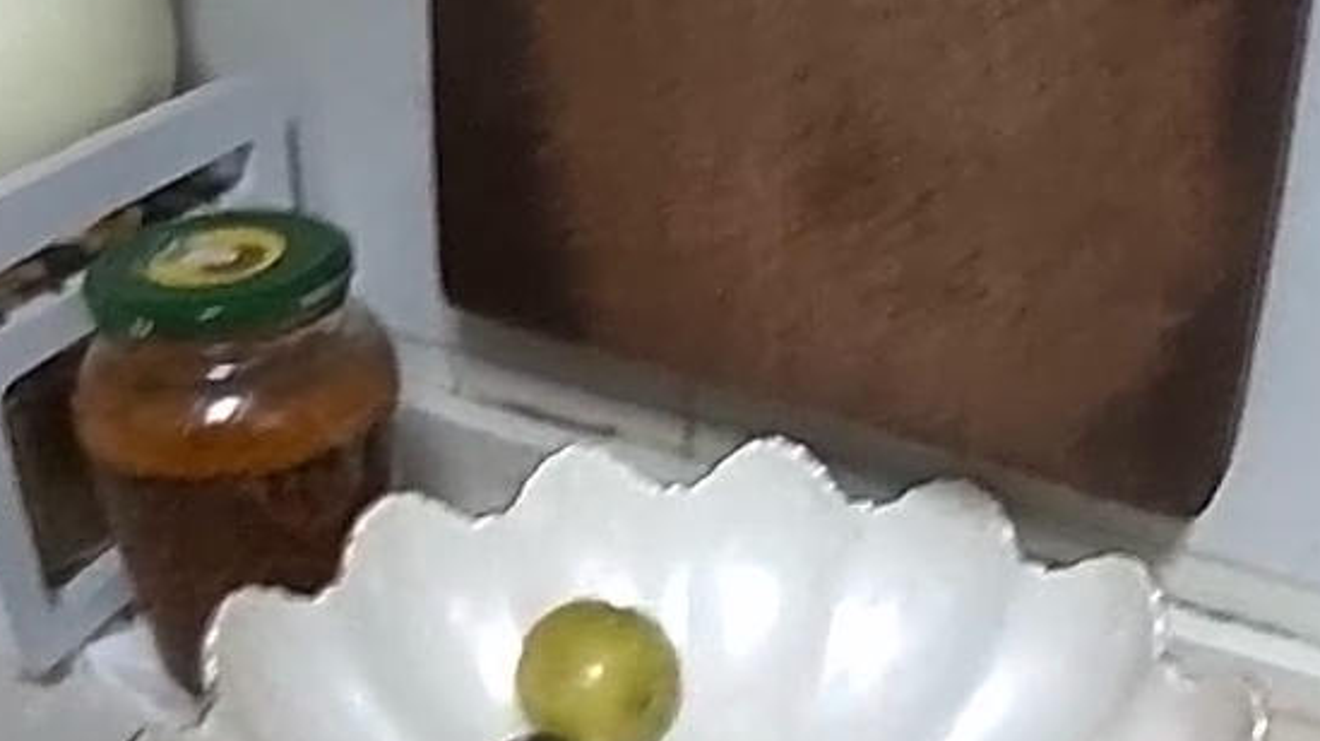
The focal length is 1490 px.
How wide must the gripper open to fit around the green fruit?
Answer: About 50 mm
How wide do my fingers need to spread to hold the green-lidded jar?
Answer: About 97 mm
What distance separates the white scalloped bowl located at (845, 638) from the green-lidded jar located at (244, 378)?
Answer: About 198 mm
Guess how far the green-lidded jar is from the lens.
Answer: About 411 mm
